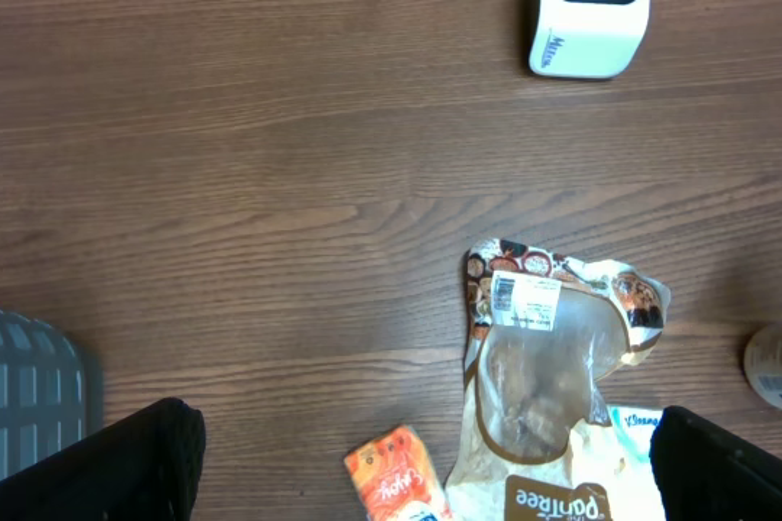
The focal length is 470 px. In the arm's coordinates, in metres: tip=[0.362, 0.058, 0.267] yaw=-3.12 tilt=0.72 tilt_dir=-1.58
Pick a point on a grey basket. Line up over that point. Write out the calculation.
Grey basket: at (29, 378)
Spot straight below the gripper: (409, 399)
Offset right in the image ≈ -0.214 m
Offset up in the image ≈ 0.011 m
Image right, in the arm's axes = (cos(yaw), sin(yaw)) = (cos(-3.12), sin(-3.12)) = (-1.000, -0.022)
Image up, in the arm's axes = (-sin(yaw), cos(yaw)) = (0.022, -1.000)
Move = offset right * image right + offset up * image up = -0.214 * (-1.000, -0.022) + 0.011 * (0.022, -1.000) = (0.214, -0.006) m
Goal = tip + move = (0.362, 0.058) + (0.214, -0.006) = (0.576, 0.052) m
Distance to move = sqrt(0.214^2 + (-0.006)^2) = 0.214 m
Already lined up (within 0.02 m)? 0.214 >= 0.02, so no
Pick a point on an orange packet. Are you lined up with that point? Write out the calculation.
Orange packet: at (388, 465)
Spot straight below the gripper: (409, 399)
Offset right in the image ≈ -0.014 m
Offset up in the image ≈ -0.044 m
Image right, in the arm's axes = (cos(yaw), sin(yaw)) = (cos(-3.12), sin(-3.12)) = (-1.000, -0.022)
Image up, in the arm's axes = (-sin(yaw), cos(yaw)) = (0.022, -1.000)
Move = offset right * image right + offset up * image up = -0.014 * (-1.000, -0.022) + (-0.044) * (0.022, -1.000) = (0.013, 0.044) m
Goal = tip + move = (0.362, 0.058) + (0.013, 0.044) = (0.375, 0.102) m
Distance to move = sqrt(0.013^2 + 0.044^2) = 0.046 m
Lined up (within 0.02 m)? 0.046 >= 0.02, so no
